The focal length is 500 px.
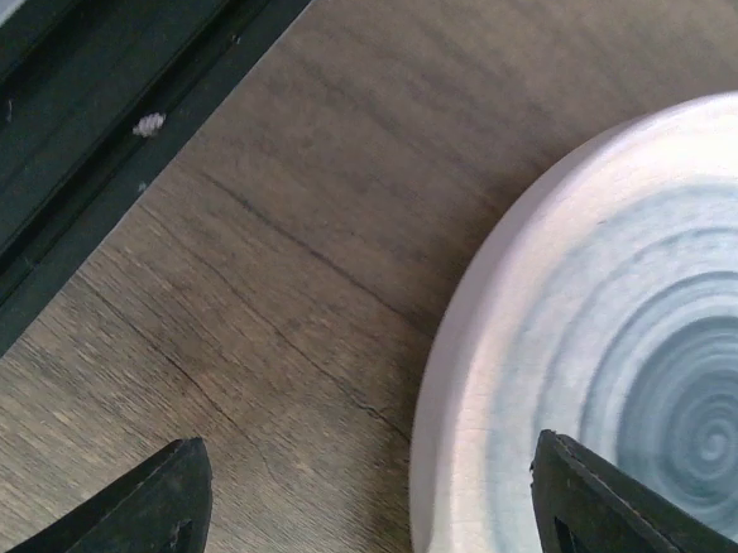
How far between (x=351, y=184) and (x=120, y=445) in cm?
8.0

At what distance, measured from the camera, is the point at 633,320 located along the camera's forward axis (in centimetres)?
13.1

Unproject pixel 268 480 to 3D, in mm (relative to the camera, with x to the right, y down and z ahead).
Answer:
(-24, 49, 118)

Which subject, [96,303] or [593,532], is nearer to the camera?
[593,532]

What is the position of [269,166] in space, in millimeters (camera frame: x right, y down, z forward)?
(-23, -26, 117)

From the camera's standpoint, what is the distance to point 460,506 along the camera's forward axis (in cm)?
11.2

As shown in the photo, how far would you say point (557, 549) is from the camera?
0.083 metres

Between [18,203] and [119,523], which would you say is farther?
[18,203]

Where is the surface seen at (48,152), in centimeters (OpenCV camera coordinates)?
(-7.0, -2.7, 10.8)

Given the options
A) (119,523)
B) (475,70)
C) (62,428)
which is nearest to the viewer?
(119,523)

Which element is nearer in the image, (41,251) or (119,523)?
(119,523)

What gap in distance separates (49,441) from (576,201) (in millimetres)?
132

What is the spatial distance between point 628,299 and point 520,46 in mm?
74

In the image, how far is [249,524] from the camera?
0.117 meters

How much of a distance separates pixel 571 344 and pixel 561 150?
0.053 m

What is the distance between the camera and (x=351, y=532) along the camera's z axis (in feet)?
0.405

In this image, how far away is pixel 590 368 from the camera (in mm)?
128

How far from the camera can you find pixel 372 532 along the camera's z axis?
0.410ft

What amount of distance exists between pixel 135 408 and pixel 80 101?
0.228ft

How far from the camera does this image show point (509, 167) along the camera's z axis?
0.436ft

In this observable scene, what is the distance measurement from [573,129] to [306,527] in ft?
0.416

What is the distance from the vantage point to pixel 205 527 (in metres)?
0.092

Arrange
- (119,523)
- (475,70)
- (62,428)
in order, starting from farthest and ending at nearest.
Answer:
1. (475,70)
2. (62,428)
3. (119,523)
